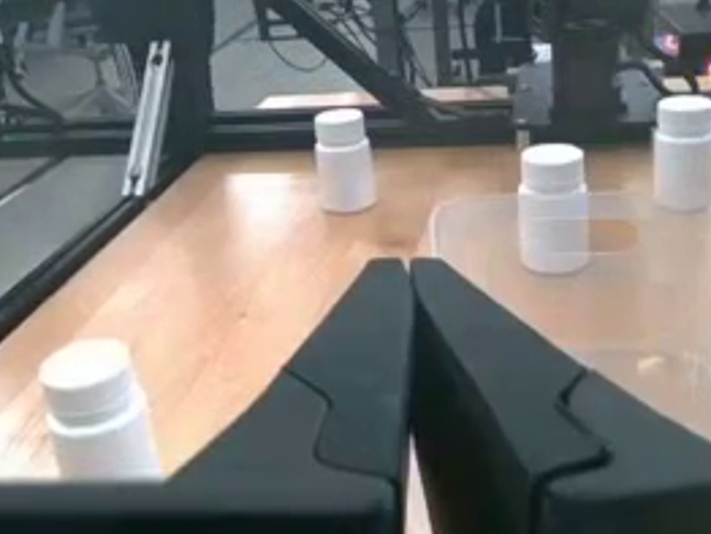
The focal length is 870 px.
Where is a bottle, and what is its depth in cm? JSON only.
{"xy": [96, 397], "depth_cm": 33.5}
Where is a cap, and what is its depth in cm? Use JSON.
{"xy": [687, 109], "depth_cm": 56.9}
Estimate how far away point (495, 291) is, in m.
0.438
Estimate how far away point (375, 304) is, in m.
0.087
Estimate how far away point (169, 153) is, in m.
0.798
